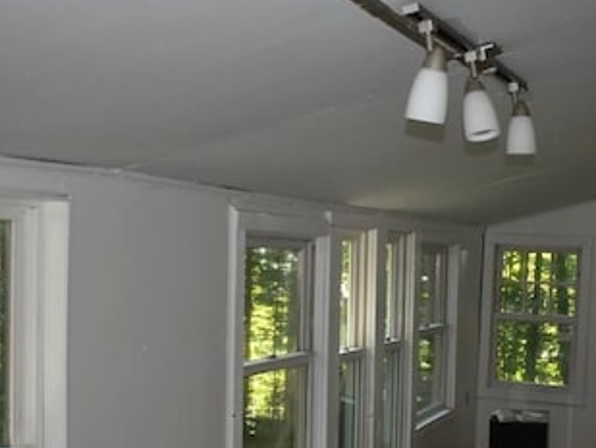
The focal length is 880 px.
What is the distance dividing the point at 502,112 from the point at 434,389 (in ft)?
12.5

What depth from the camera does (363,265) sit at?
5100 mm

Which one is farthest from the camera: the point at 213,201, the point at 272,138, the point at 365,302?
the point at 365,302

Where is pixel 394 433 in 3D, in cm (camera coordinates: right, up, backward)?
(63, -138, -568)

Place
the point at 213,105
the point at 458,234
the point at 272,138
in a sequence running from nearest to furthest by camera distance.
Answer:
the point at 213,105, the point at 272,138, the point at 458,234

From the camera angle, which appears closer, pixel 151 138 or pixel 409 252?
pixel 151 138

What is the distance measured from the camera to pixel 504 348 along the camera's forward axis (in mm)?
7491

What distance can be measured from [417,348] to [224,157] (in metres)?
3.17

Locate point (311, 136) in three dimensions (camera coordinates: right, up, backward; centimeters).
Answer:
(5, 30, -306)

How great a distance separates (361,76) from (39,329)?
1269 millimetres

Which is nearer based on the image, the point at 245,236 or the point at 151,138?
the point at 151,138

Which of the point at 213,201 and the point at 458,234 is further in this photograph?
the point at 458,234

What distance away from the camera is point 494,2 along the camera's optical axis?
1978 mm

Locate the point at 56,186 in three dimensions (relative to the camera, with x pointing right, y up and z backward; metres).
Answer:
(-0.73, 0.11, -2.75)

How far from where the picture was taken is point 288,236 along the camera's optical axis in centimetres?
422

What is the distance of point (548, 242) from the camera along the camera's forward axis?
24.2ft

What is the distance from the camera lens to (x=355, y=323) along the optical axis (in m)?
5.10

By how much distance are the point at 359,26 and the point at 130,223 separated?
1.37 meters

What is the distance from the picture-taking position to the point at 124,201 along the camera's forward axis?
10.0 feet

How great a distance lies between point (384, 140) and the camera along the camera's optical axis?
11.1 feet

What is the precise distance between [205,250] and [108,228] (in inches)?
23.7

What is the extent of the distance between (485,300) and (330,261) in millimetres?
3352

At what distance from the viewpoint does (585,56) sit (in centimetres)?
269
